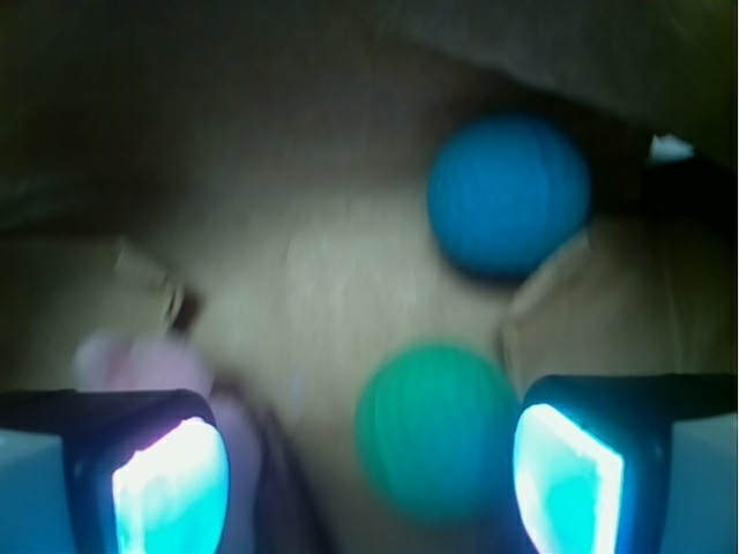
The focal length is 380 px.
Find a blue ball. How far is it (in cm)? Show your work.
Pixel: (508, 194)
Edge pixels: (442, 249), (566, 138)
Span in pixels = sqrt((566 - 442)^2 + (249 - 138)^2) = 166 px
True span: about 4.2 cm
Depth = focal length * true span / span in pixels = 380 * 4.2 / 166 = 9.6 cm
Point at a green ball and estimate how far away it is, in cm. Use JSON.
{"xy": [437, 429], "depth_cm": 7.6}
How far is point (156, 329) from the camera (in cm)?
11.7
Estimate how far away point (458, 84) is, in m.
0.10
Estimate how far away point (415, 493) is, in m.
0.07
